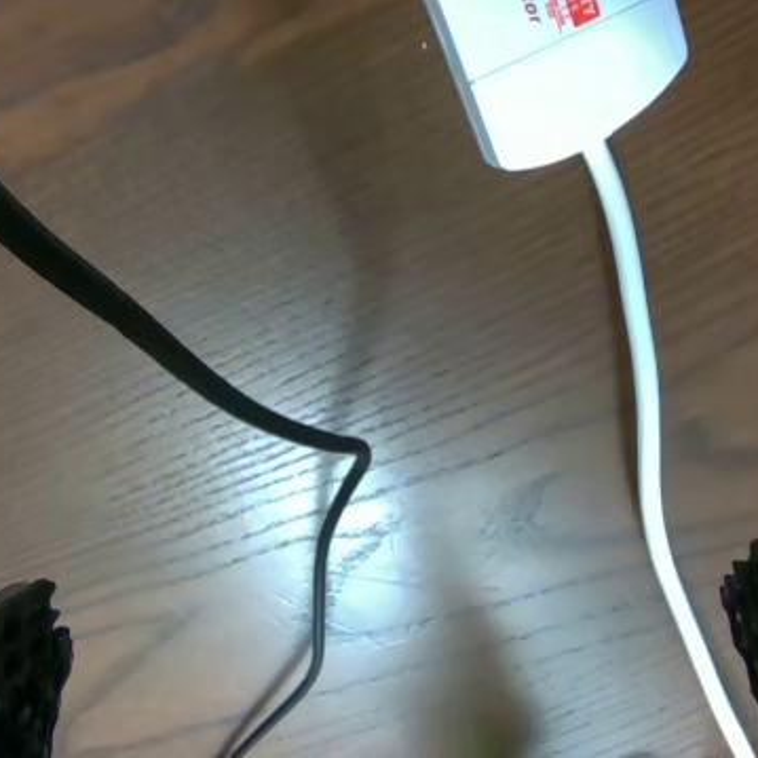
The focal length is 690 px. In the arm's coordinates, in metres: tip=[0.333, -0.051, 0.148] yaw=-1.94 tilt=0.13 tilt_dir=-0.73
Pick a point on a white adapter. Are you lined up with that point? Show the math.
White adapter: pixel (566, 62)
Where the gripper would land: (351, 339)
Gap right in the picture ≈ 0.060 m
Gap up in the picture ≈ 0.088 m
Picture right, in the arm's axes = (cos(yaw), sin(yaw)) = (cos(-1.94), sin(-1.94)) = (-0.361, -0.933)
Picture up, in the arm's axes = (-sin(yaw), cos(yaw)) = (0.933, -0.361)
Move = gap right × picture right + gap up × picture up = 0.060 × (-0.361, -0.933) + 0.088 × (0.933, -0.361) = (0.060, -0.088) m
Target = tip + move = (0.333, -0.051) + (0.060, -0.088) = (0.393, -0.139) m
Length of the move = √(0.060² + (-0.088)²) = 0.107 m
Lined up (within 0.02 m)? 0.107 ≥ 0.02, so no
